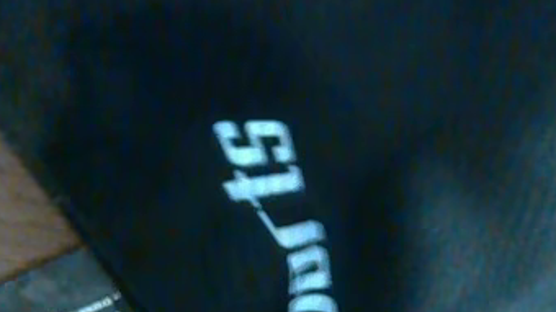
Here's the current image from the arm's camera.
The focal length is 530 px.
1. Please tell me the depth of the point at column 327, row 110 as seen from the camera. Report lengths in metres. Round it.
0.08 m
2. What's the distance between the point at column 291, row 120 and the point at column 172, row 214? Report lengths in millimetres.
22 mm
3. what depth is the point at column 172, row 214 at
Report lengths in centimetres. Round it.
7 cm
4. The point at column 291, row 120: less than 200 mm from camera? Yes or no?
yes
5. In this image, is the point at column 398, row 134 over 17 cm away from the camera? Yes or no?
no
